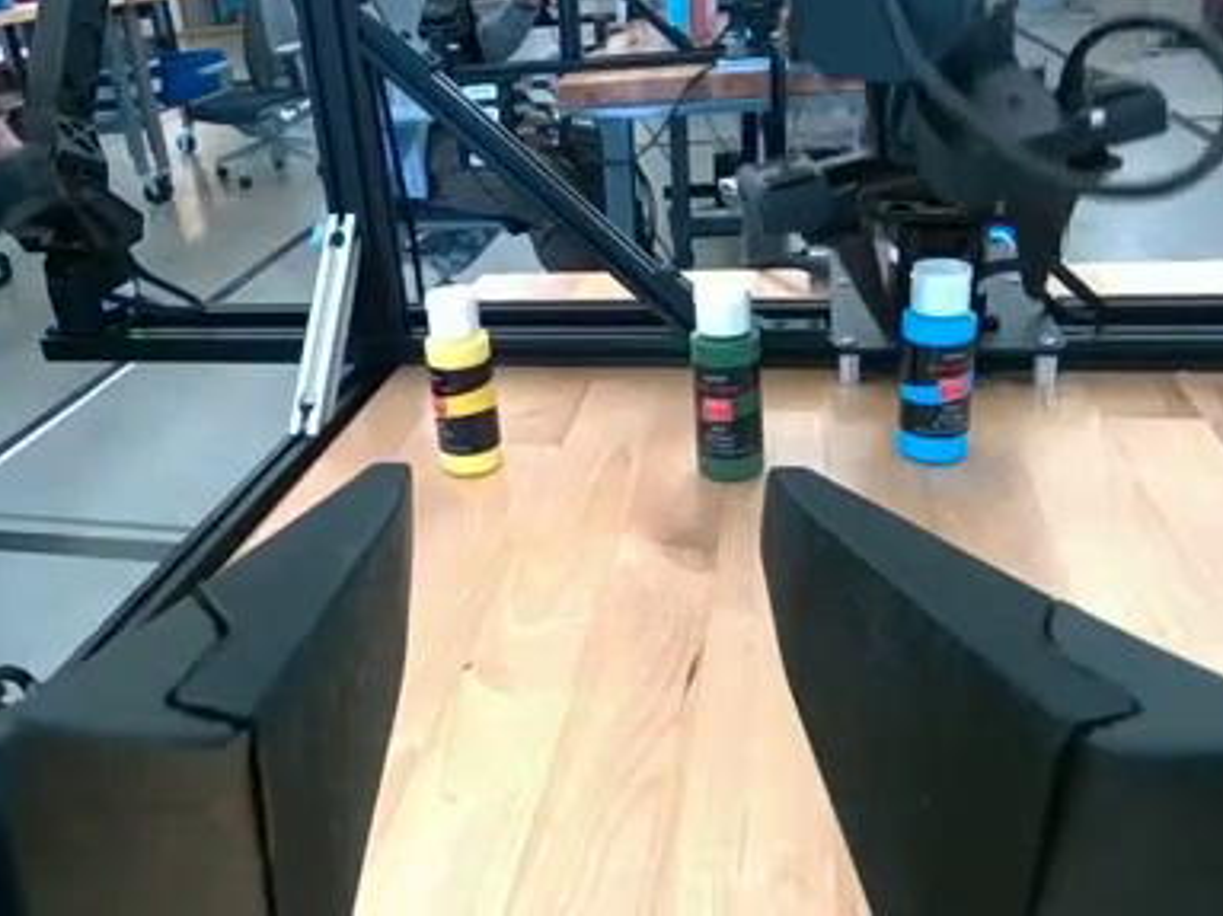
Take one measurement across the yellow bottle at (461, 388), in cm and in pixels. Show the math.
Actual size ≈ 10.0 cm
Edges: (450, 290), (471, 474)
Apparent size = √((471 - 450)² + (474 - 290)²) = 185 px
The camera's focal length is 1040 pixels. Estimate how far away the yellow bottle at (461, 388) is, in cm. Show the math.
Depth = focal length · actual size / apparent size = 1040 · 10.0 / 185 = 56.2 cm
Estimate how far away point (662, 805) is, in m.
0.338
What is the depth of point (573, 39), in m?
2.053
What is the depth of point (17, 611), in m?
1.937
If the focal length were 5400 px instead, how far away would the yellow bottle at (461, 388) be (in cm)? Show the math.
Depth = focal length · actual size / apparent size = 5400 · 10.0 / 185 = 291.9 cm
